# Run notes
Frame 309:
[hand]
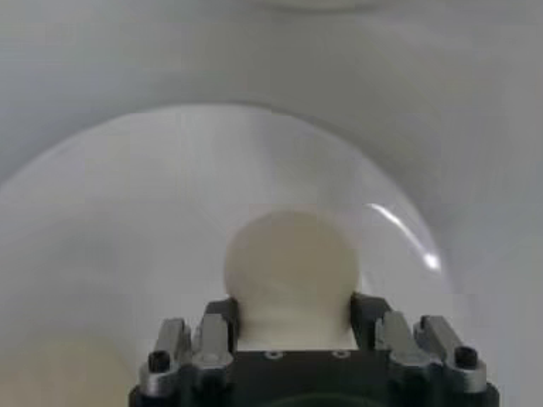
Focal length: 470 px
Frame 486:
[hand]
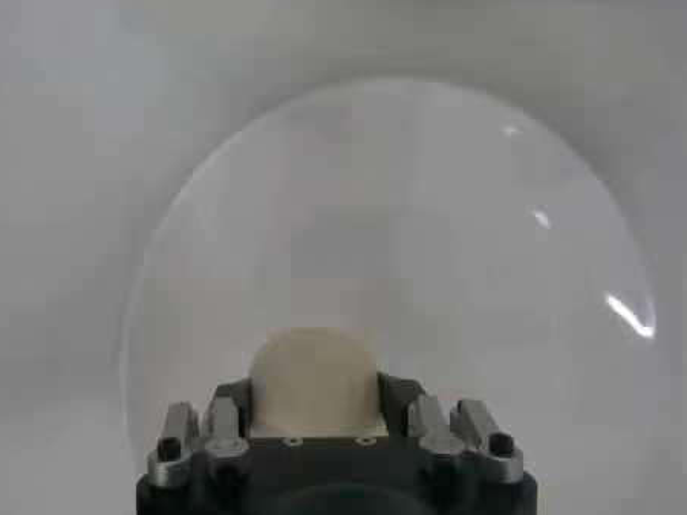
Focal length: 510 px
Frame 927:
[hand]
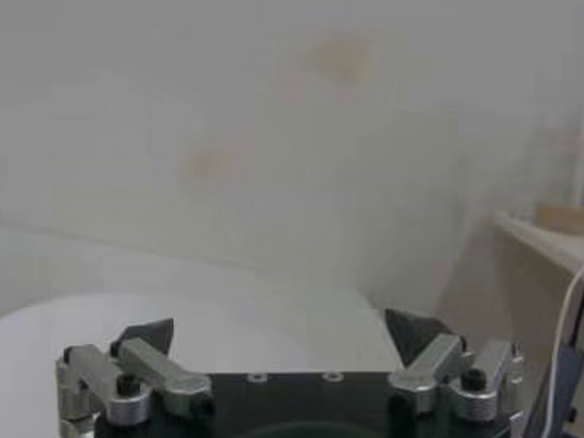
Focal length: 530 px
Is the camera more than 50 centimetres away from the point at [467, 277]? yes
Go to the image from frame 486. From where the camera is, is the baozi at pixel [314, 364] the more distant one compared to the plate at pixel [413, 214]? no
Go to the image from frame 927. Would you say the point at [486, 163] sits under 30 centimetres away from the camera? no
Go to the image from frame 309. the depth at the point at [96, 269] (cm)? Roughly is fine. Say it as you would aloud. twenty-seven centimetres
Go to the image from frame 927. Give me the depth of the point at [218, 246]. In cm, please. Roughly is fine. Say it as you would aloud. seventy-eight centimetres
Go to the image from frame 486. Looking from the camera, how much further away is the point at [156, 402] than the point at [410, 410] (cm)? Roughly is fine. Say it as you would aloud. six centimetres
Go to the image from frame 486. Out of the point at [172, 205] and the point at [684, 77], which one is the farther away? the point at [684, 77]
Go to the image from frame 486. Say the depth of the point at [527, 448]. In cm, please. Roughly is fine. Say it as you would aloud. thirty-three centimetres
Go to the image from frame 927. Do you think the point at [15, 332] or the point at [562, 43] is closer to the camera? the point at [15, 332]
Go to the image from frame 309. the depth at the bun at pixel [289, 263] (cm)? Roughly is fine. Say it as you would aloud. twenty-three centimetres
